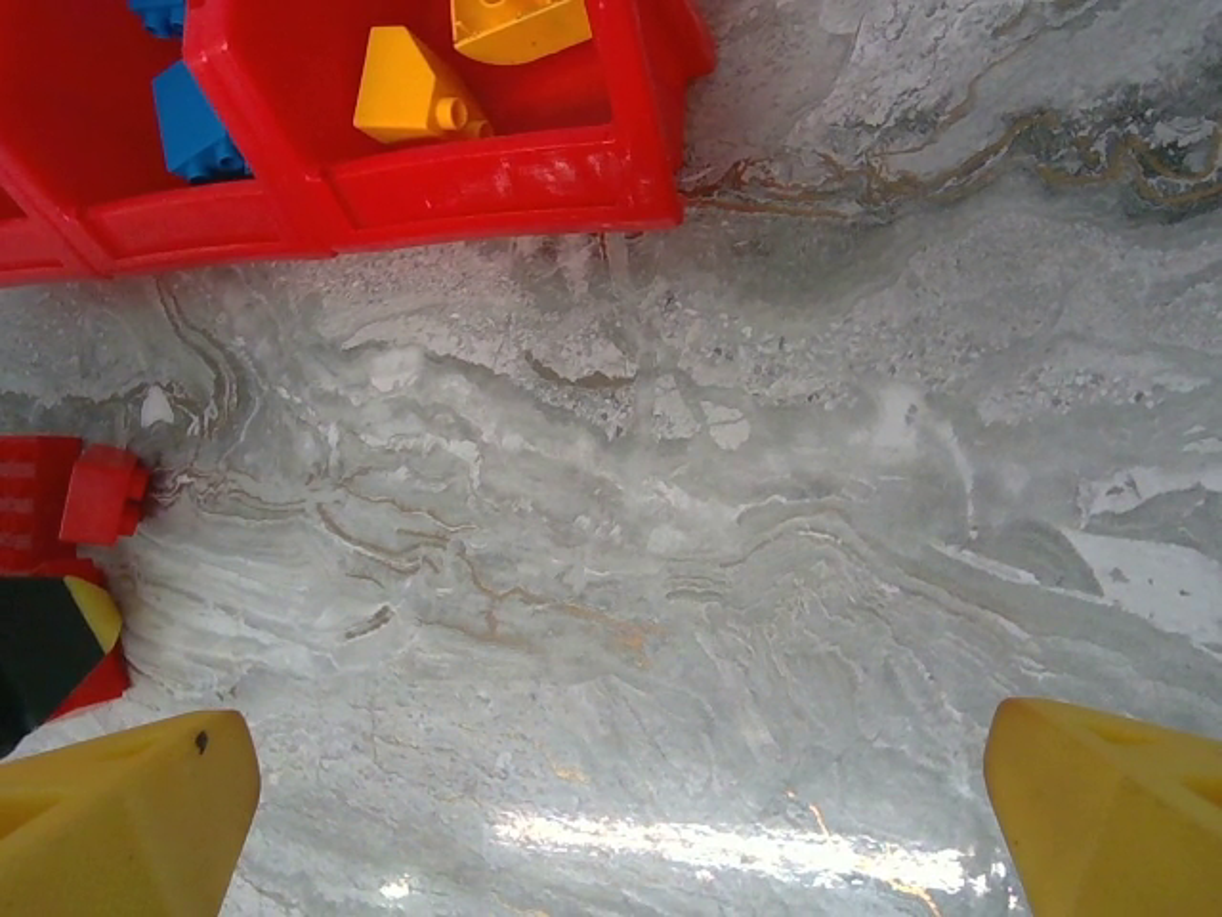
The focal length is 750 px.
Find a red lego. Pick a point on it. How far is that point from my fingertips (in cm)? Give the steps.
Where the fingertips would meet: pixel (621, 741), depth ~ 9.3 cm
Red lego: pixel (77, 501), depth ~ 30.1 cm
Forward = object depth - fingertip depth = 30.1 - 9.3 = 20.8 cm
Right of the fingertips ~ -22.0 cm
Down from the fingertips ~ -1.8 cm
Straight-line distance = sqrt(forward**2 + right**2 + down**2) = sqrt(20.8**2 + (-22.0)**2 + (-1.8)**2) = 30.3 cm
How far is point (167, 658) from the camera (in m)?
0.31
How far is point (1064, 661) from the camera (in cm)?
18.0
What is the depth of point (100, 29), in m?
0.28
